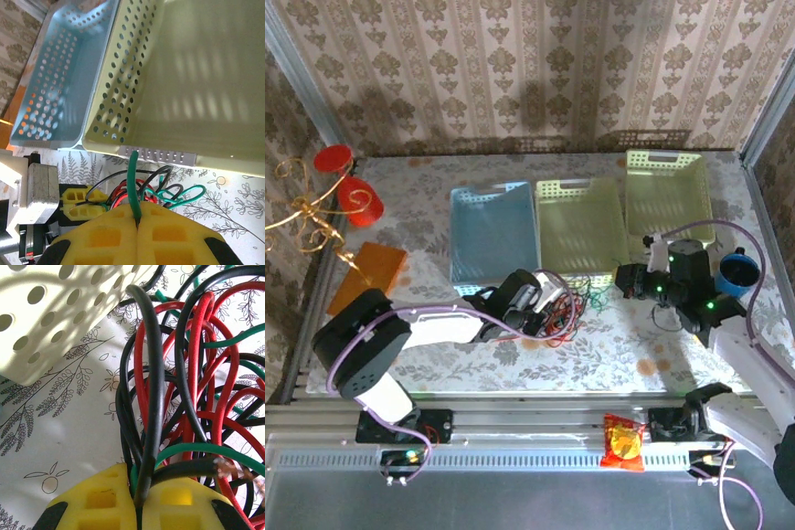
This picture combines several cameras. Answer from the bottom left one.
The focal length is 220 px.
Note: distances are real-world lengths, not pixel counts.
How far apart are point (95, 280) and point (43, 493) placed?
0.351ft

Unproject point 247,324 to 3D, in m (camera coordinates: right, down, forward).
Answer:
(0.075, -0.048, 0.139)

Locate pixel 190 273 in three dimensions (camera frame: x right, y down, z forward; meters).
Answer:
(0.039, -0.085, 0.145)

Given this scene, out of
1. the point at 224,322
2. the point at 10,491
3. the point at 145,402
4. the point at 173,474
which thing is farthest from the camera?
the point at 224,322

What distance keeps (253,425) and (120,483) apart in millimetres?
70

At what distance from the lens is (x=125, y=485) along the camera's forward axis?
0.07 metres

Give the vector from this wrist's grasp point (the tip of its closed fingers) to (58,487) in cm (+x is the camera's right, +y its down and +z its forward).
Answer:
(-4.1, 1.2, 1.7)

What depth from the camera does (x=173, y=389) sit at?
117 millimetres

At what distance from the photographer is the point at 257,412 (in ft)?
0.41

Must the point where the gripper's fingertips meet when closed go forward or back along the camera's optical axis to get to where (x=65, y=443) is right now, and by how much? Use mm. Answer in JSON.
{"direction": "forward", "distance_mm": 22}

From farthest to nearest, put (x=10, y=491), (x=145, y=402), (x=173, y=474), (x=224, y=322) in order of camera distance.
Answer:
1. (x=224, y=322)
2. (x=10, y=491)
3. (x=145, y=402)
4. (x=173, y=474)

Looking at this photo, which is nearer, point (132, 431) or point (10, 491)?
point (132, 431)

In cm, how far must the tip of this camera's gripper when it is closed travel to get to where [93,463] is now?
3.2

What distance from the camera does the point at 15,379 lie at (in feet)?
0.34

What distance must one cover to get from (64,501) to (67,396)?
0.07 meters

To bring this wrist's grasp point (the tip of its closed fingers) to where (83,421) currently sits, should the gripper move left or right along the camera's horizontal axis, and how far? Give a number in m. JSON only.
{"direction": "left", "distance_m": 0.030}

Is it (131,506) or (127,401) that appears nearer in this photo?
(131,506)

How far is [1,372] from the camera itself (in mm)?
92

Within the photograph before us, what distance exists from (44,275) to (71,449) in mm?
81

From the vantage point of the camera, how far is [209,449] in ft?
0.22

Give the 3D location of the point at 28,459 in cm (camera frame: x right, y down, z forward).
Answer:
(-5.5, 3.2, 11.3)

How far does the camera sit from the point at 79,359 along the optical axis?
12.7 cm

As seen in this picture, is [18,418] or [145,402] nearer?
[145,402]

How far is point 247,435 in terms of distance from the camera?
0.09 meters

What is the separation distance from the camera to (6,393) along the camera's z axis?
12.0cm

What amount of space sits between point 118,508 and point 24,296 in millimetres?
73
